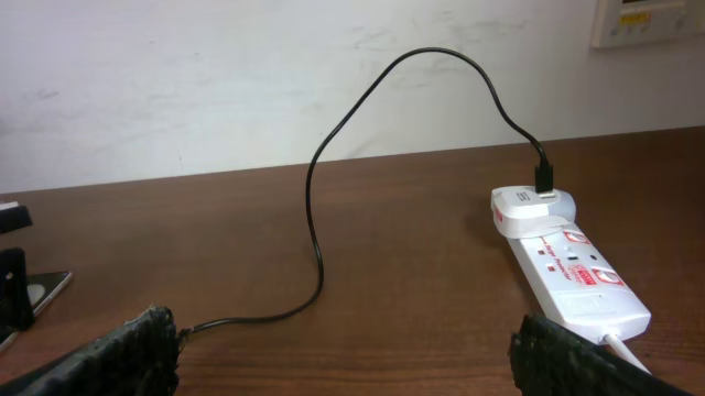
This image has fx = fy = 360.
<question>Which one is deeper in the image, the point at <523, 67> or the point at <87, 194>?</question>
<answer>The point at <87, 194></answer>
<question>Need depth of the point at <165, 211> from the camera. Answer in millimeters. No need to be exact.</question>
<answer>545 mm</answer>
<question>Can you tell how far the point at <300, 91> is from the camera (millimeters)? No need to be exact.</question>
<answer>583 mm</answer>
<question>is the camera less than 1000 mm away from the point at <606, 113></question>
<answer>Yep</answer>
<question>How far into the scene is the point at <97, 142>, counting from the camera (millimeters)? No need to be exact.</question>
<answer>644 mm</answer>
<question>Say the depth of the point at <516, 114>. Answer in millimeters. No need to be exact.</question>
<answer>585 mm</answer>
